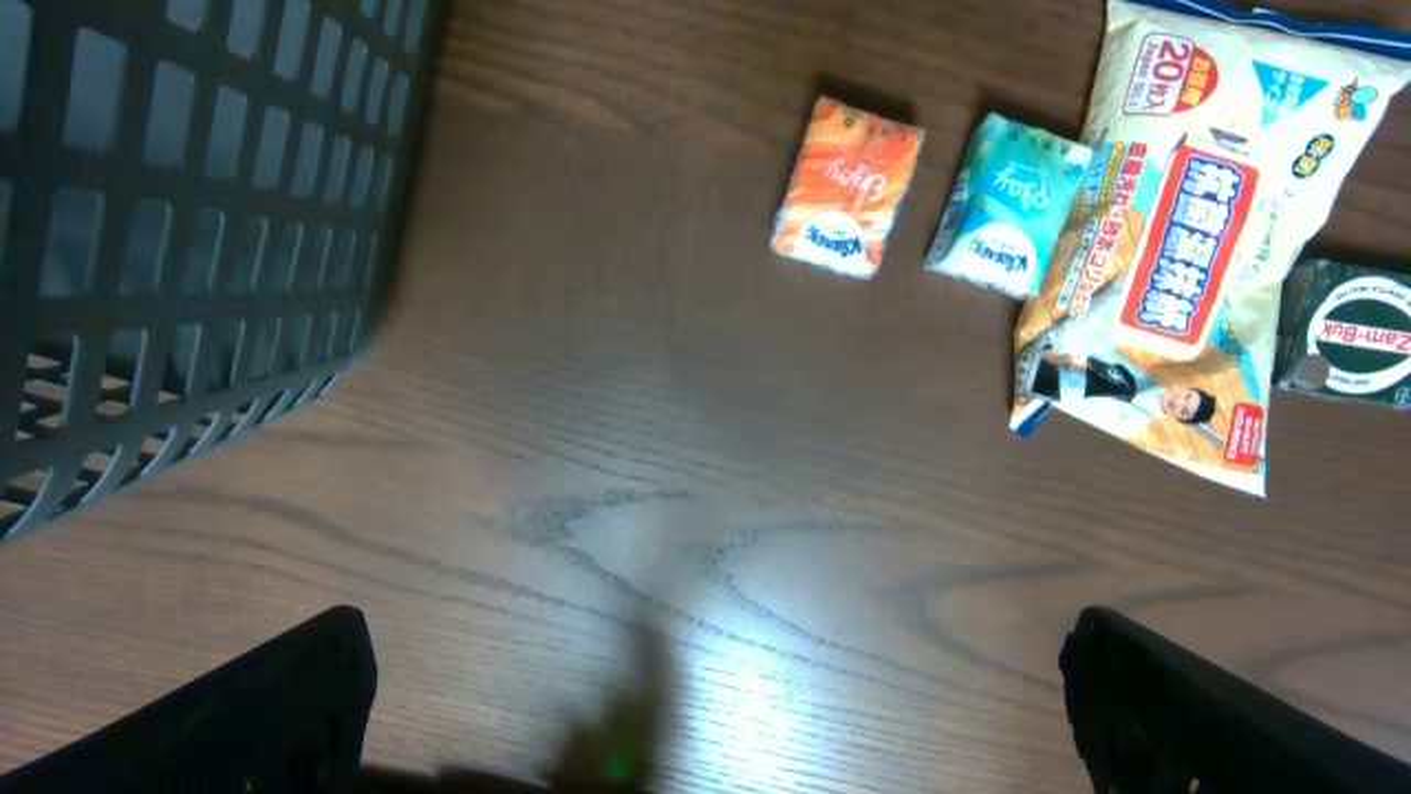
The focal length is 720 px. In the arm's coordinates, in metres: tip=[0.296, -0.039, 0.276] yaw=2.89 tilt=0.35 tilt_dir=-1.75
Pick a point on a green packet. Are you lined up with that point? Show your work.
Green packet: pixel (1345, 323)
Where the gripper would land: (723, 405)
Offset right in the picture ≈ 0.295 m
Offset up in the picture ≈ 0.048 m
Picture right, in the arm's axes = (cos(yaw), sin(yaw)) = (cos(2.89), sin(2.89)) = (-0.969, 0.249)
Picture up, in the arm's axes = (-sin(yaw), cos(yaw)) = (-0.249, -0.969)
Move = offset right * picture right + offset up * picture up = 0.295 * (-0.969, 0.249) + 0.048 * (-0.249, -0.969) = (-0.298, 0.027) m
Goal = tip + move = (0.296, -0.039) + (-0.298, 0.027) = (-0.002, -0.012) m
Length of the move = sqrt((-0.298)^2 + 0.027^2) = 0.299 m
Lined up (within 0.02 m)? 0.299 >= 0.02, so no
